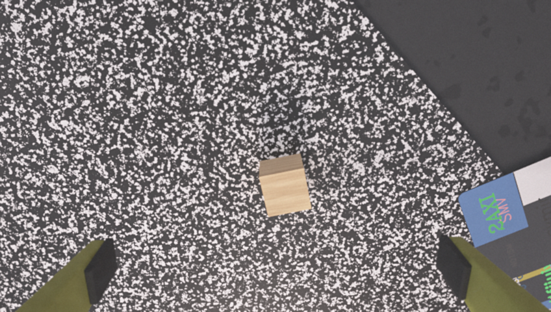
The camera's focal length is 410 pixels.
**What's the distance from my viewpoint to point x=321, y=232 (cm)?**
20.2 centimeters.

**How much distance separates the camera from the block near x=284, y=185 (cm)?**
17.2 centimeters.

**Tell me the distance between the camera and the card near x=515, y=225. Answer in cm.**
20.2 centimeters.

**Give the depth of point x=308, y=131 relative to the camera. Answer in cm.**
18.4 centimeters.

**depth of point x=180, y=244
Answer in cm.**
20.2 centimeters.

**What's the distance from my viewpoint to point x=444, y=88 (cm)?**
18.1 centimeters.

